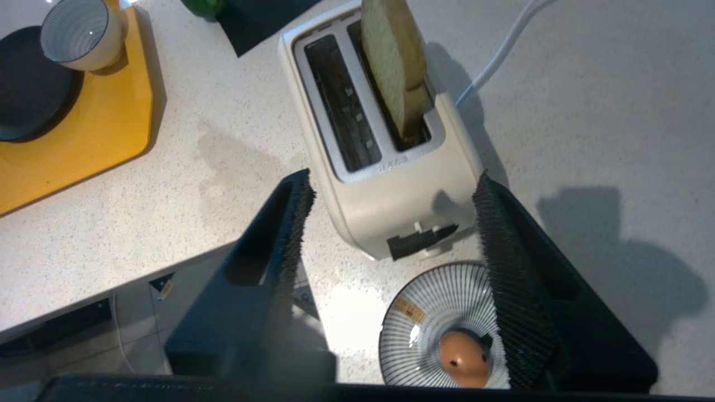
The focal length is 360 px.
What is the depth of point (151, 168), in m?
0.527
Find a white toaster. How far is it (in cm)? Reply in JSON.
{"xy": [395, 186], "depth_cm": 28.0}
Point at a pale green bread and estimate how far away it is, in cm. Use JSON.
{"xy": [393, 49], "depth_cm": 24.5}
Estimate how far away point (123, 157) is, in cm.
52.8
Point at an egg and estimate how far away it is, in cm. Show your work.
Location: (462, 356)
Edge pixels: (448, 374), (480, 345)
Apparent size = √((480 − 448)² + (374 − 345)²) = 43 px
Physical size ≈ 4.3 cm
Depth = focal length × physical size / apparent size = 360 × 4.3 / 43 = 36.0 cm
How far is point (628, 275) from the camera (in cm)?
38.1
